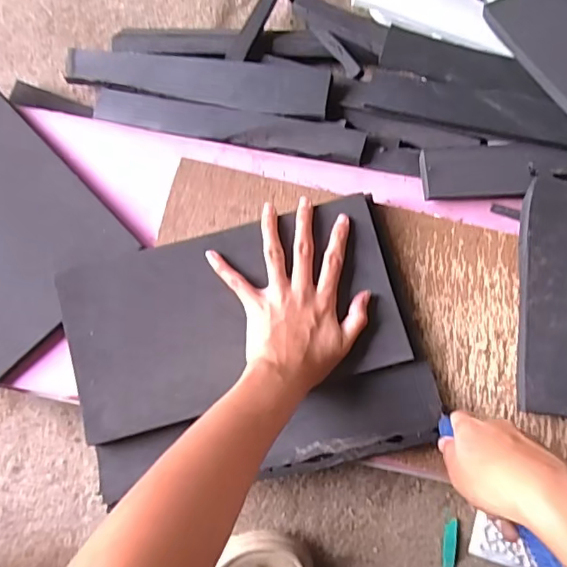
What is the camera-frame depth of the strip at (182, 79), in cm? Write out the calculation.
Edge pixels: (67, 64), (327, 94)
Actual size across the view ≈ 27.1 cm
Size in pixels = sqrt((327 - 67)^2 + (94 - 64)^2) = 262 px
Focal length ≈ 520 px
Depth = focal length * actual size / size in pixels = 520 * 27.1 / 262 = 53.8 cm
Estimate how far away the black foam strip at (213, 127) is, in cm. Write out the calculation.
Edge pixels: (96, 100), (363, 144)
Actual size across the view ≈ 28.1 cm
Size in pixels = sqrt((363 - 96)^2 + (144 - 100)^2) = 271 px
Depth = focal length * actual size / size in pixels = 520 * 28.1 / 271 = 53.9 cm
